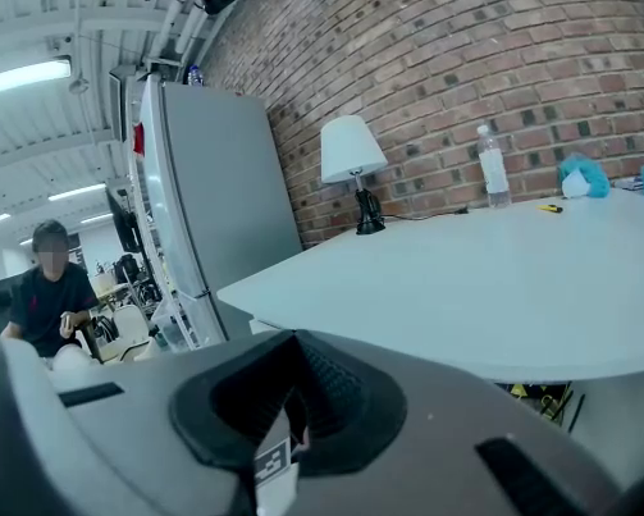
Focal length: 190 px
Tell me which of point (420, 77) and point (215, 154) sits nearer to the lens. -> point (420, 77)
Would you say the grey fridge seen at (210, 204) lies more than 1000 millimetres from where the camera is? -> no
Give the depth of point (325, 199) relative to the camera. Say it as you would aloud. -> eight hundred thirty-eight millimetres
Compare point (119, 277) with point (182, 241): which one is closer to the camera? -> point (182, 241)
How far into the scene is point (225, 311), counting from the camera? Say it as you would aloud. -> six hundred forty-one millimetres
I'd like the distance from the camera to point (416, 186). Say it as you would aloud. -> five hundred ninety-eight millimetres
